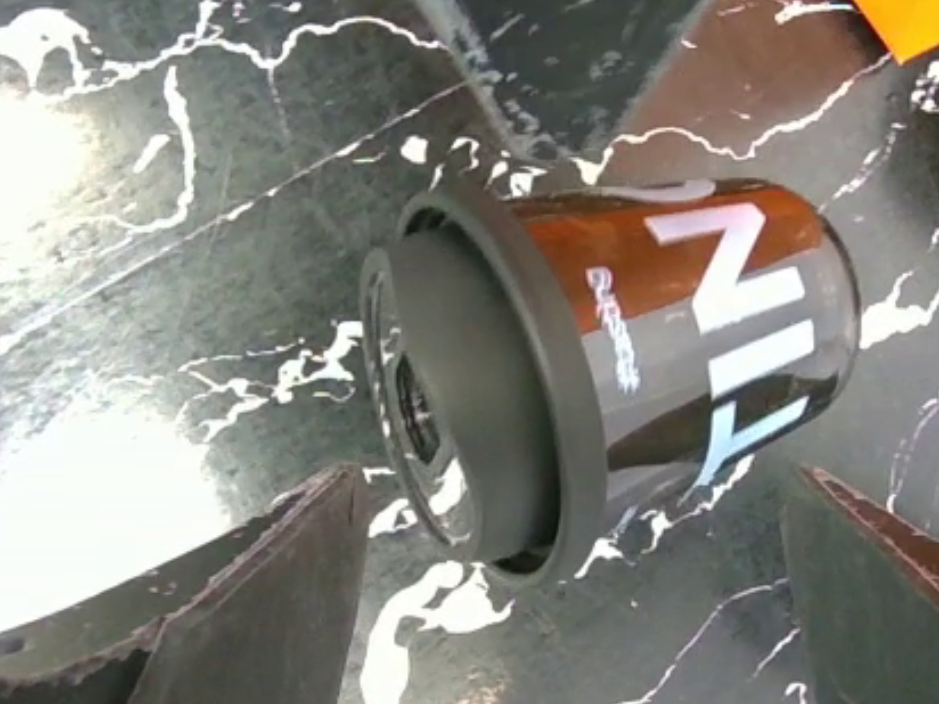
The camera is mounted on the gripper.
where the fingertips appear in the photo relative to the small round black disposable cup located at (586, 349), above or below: Below.
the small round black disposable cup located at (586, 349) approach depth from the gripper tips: 2.7 cm.
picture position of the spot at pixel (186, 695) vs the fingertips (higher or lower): Lower.
